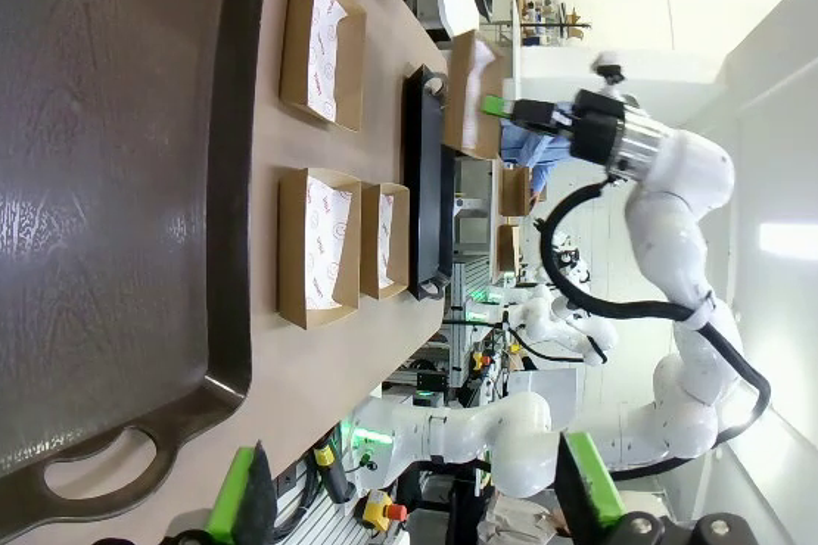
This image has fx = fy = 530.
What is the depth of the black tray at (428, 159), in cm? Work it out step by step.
Real size ≈ 42.4 cm
Edge pixels: (425, 66), (434, 297)
Size in the image = √((434 − 425)² + (297 − 66)²) = 231 px
Distance = focal length × real size ÷ size in the image = 530 × 42.4 ÷ 231 = 97.3 cm
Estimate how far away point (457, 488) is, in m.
3.174
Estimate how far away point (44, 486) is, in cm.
19.5
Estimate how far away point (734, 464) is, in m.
3.151
